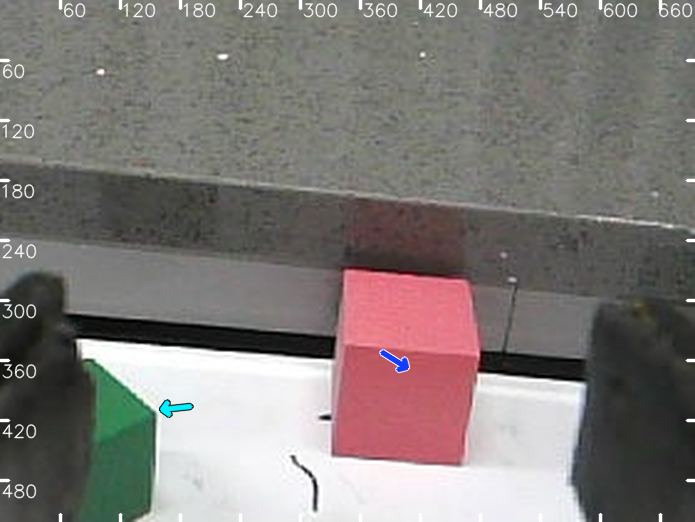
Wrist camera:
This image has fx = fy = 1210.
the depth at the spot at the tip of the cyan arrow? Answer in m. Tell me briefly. 0.573 m, roughly.
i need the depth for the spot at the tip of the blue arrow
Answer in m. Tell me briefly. Depth: 0.533 m.
